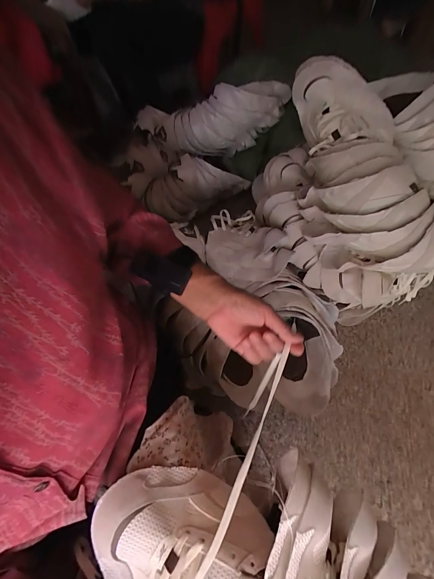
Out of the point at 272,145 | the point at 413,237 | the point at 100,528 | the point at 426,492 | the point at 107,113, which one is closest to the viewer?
the point at 100,528

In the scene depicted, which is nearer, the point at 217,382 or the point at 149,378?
the point at 149,378

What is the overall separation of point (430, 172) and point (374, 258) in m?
0.21

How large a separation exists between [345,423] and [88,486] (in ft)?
2.15

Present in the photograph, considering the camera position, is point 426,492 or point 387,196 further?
point 426,492

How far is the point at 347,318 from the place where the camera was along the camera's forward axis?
0.77m

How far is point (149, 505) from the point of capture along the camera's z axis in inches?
11.86

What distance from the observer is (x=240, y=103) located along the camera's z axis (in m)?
0.77

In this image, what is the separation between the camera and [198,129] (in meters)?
0.86

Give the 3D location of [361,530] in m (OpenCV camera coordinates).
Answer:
(0.154, 0.258, 0.307)

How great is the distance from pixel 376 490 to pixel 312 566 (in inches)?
20.46

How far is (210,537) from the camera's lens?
299 mm

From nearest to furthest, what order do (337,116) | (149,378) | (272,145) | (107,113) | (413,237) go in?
(149,378) < (413,237) < (337,116) < (272,145) < (107,113)

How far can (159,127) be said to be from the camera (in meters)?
0.92

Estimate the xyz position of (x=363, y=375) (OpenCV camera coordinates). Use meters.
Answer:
(0.410, 0.242, 0.803)

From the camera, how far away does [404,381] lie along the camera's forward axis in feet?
2.62

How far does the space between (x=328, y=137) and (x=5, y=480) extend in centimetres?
65.3

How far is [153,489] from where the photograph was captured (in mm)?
312

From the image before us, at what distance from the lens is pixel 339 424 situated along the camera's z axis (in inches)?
29.09

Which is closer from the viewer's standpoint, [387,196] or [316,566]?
[316,566]

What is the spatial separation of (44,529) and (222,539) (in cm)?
18.5

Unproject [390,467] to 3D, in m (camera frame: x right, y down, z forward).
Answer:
(0.424, 0.436, 0.701)

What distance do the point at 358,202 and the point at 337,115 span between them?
0.17 meters
